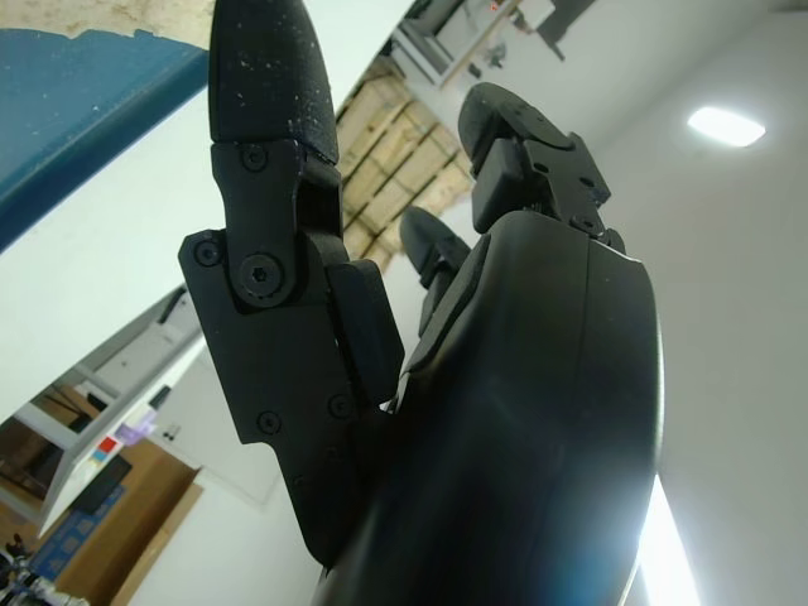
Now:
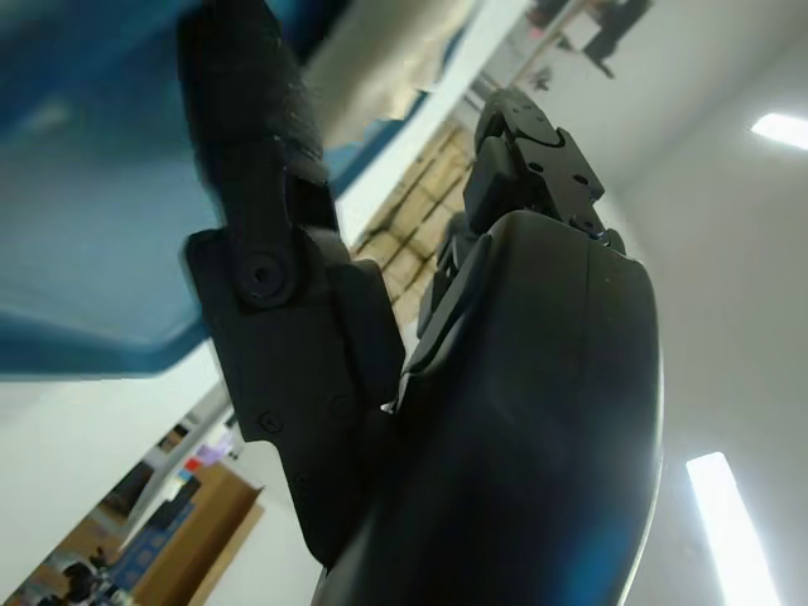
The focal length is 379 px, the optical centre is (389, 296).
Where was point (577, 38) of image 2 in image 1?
[532, 16]
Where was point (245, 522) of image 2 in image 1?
[182, 502]
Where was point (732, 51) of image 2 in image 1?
[675, 43]
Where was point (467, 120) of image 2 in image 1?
[421, 92]
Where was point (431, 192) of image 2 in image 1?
[382, 165]
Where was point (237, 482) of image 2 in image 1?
[173, 463]
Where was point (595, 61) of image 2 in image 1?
[548, 42]
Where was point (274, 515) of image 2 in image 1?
[214, 495]
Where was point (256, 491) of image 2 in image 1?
[194, 471]
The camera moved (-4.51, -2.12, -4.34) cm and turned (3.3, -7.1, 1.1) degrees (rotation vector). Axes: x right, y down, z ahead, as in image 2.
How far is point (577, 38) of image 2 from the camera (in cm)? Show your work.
Match in image 1: (532, 16)
Lens distortion: small
Without the rotation = (532, 16) rotated by (-3.3, 7.1, -1.1) degrees = (576, 31)
Parallax in y = 31 − 38 = -7 px, too small to triangulate
Depth ≈ 336.7 cm
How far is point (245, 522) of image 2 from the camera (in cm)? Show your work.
Match in image 1: (182, 502)
Lens distortion: small
Without the rotation = (182, 502) rotated by (-3.3, 7.1, -1.1) degrees = (238, 522)
Parallax in x = 238 − 245 = -7 px, too small to triangulate
Depth ≈ 309.4 cm
